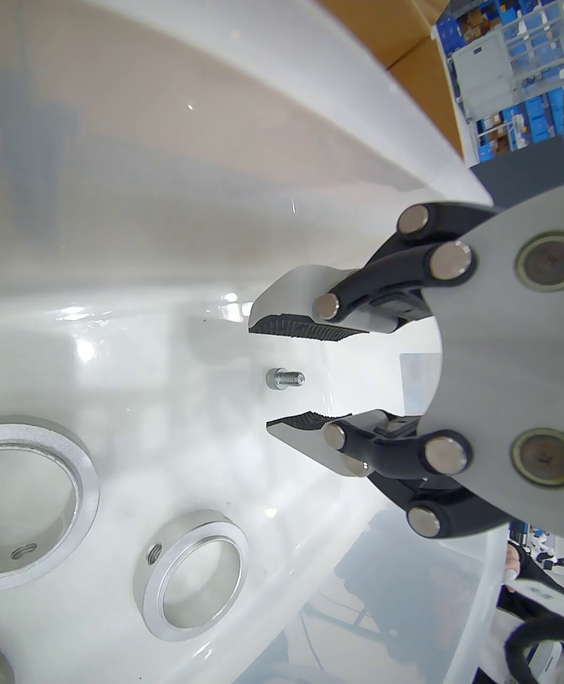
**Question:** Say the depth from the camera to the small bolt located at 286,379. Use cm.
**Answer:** 14.4

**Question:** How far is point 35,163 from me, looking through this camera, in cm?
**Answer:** 7.9

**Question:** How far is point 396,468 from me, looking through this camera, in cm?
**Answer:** 6.7

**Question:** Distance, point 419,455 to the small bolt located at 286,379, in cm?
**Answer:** 8.8

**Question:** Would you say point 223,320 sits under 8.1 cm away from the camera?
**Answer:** no

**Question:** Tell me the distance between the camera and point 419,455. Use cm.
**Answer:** 6.1

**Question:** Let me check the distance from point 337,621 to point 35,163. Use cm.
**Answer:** 26.9

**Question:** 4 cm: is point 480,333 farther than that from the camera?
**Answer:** yes

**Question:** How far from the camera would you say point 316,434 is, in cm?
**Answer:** 9.4

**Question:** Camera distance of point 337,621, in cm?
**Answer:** 14.9

